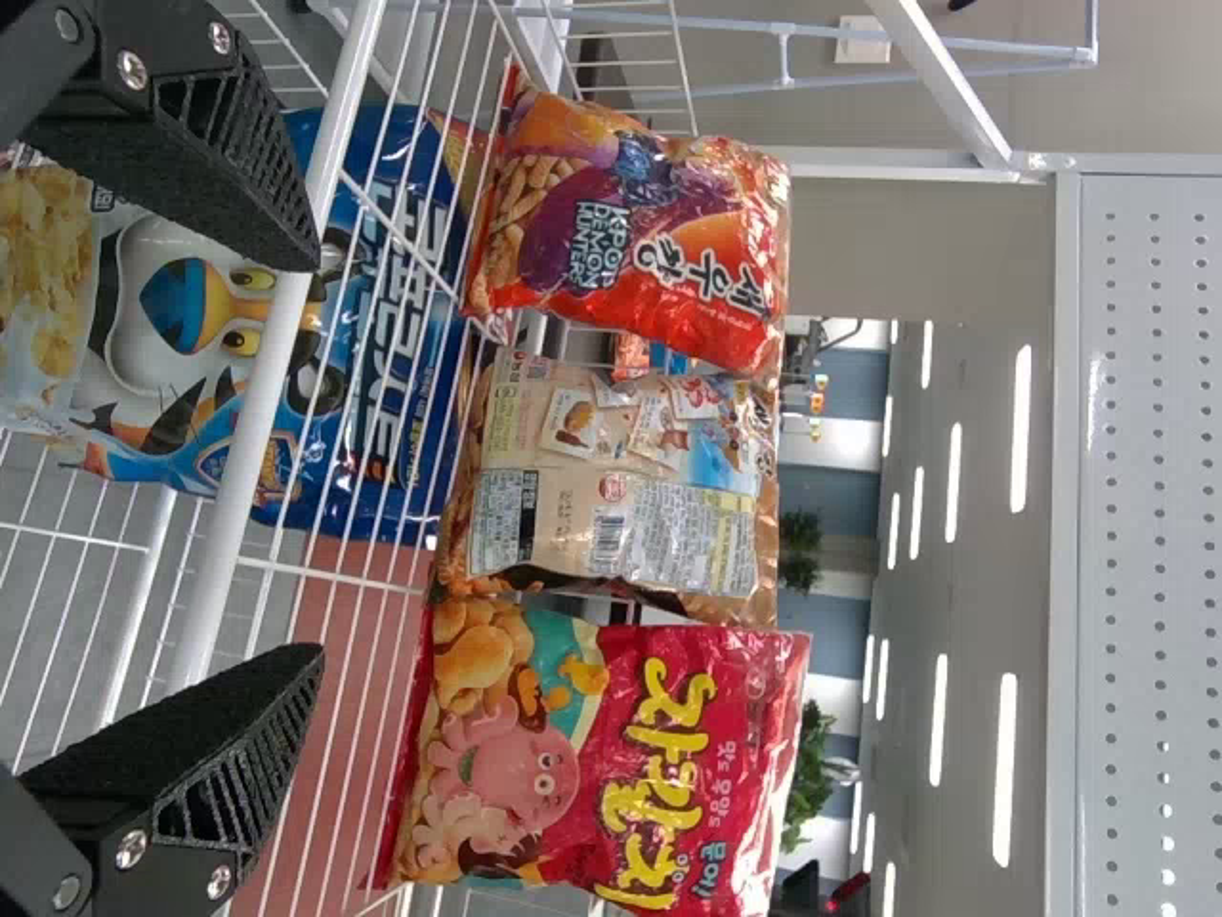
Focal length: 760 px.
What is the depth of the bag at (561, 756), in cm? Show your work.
Real size ~ 21.5 cm
Edges: (405, 738), (790, 784)
Apparent size = sqrt((790 - 405)**2 + (784 - 738)**2) = 388 px
Distance = focal length * real size / apparent size = 760 * 21.5 / 388 = 42.1 cm
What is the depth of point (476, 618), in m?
0.410
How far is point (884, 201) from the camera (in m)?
1.739
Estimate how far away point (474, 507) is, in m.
0.411
